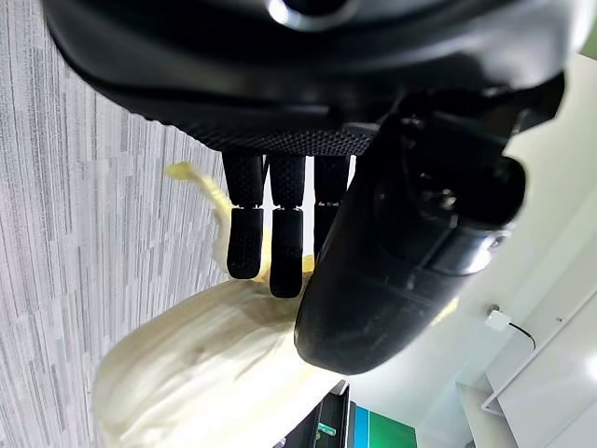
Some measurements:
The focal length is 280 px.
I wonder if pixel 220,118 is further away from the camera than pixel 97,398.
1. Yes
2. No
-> 2.
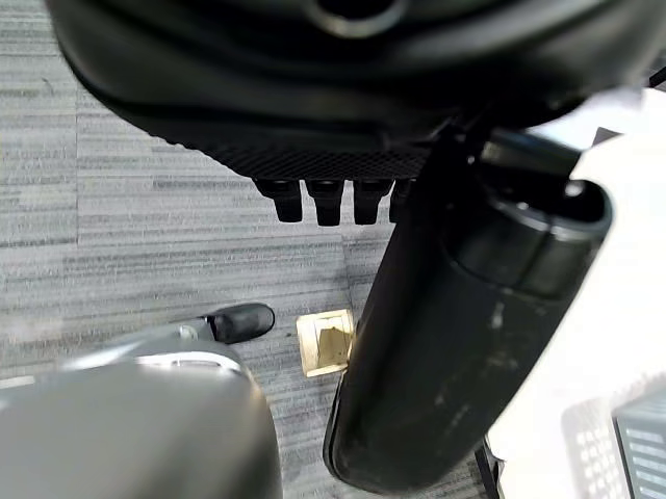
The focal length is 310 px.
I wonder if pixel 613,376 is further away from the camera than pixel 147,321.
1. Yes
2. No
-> 2.
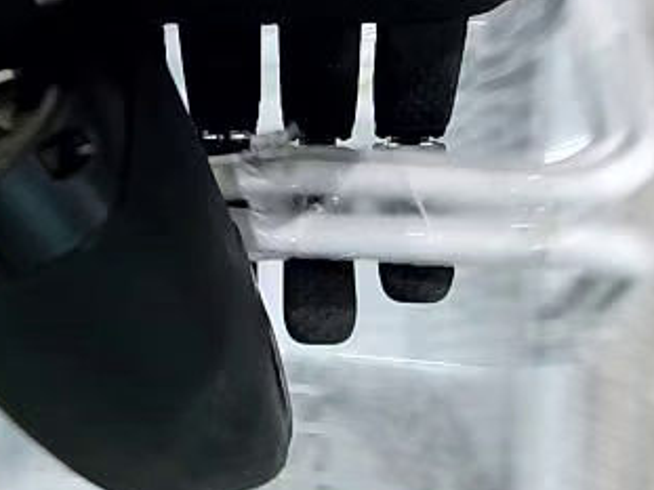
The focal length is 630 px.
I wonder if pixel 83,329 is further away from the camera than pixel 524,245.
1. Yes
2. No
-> 2.
